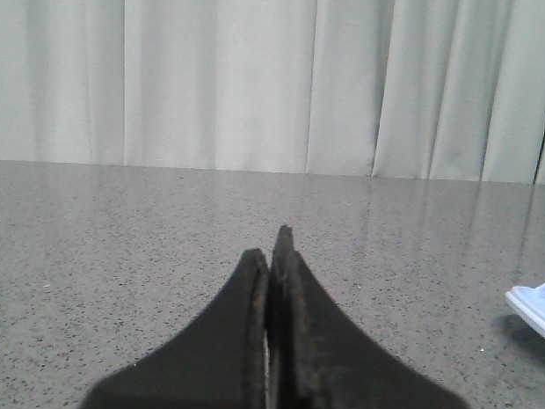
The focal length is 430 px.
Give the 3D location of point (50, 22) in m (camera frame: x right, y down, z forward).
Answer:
(-0.353, -0.289, 0.680)

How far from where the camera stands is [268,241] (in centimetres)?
46.5

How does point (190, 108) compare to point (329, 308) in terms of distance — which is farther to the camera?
point (190, 108)

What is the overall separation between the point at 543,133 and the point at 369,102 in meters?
0.311

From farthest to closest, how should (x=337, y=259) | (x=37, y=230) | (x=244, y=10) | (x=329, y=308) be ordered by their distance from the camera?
(x=244, y=10) > (x=37, y=230) > (x=337, y=259) > (x=329, y=308)

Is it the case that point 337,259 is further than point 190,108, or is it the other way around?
point 190,108

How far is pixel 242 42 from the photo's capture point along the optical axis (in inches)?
27.35

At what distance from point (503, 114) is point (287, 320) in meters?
0.782

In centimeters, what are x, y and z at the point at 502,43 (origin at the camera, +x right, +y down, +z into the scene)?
(38.9, -27.2, 71.9)

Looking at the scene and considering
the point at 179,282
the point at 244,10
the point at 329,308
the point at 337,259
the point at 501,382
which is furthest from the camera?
the point at 244,10

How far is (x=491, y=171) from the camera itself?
774 mm

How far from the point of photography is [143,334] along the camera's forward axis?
0.299 metres

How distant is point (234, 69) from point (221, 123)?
0.094 m

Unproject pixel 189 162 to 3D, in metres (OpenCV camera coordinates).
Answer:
(-0.147, -0.075, 0.763)

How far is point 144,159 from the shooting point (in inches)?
29.86

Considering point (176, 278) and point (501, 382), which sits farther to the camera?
point (176, 278)

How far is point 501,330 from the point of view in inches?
12.71

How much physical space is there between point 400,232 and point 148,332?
318mm

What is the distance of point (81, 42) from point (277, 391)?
2.426 ft

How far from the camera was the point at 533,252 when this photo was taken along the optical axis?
46.8 centimetres

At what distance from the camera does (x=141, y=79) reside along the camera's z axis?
0.710 metres

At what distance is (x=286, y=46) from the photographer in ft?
2.285

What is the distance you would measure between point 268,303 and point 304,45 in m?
0.654
